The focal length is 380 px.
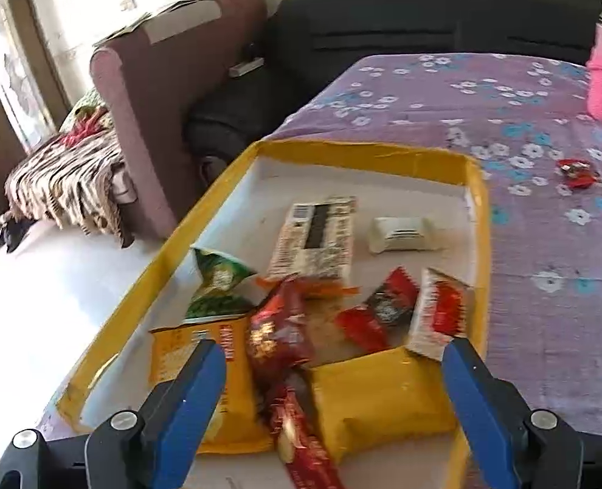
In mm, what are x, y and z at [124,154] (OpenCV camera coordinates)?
(-694, -346, 1327)

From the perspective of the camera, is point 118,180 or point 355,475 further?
point 118,180

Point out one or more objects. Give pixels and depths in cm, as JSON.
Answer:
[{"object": "red-and-white packet", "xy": [438, 313], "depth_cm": 22.0}, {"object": "yellow-edged tray", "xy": [480, 237], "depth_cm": 24.9}, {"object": "long red snack packet", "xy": [313, 462], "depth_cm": 16.6}]

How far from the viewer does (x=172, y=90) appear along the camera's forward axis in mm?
1275

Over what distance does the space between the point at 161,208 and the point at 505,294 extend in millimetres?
1447

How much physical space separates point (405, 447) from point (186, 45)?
1482 millimetres

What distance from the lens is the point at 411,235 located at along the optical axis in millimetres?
282

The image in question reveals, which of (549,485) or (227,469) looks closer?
(549,485)

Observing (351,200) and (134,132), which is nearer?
(351,200)

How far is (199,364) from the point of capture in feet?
0.335

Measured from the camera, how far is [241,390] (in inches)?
8.15

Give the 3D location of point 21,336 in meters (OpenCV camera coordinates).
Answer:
(-1.409, 0.448, 1.456)

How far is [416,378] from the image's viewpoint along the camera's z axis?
0.191 m

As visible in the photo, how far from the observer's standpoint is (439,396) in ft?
0.601

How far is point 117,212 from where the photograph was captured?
157.3 cm

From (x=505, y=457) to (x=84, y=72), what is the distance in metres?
3.295

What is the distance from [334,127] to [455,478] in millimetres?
408

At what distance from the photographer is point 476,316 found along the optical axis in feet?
0.691
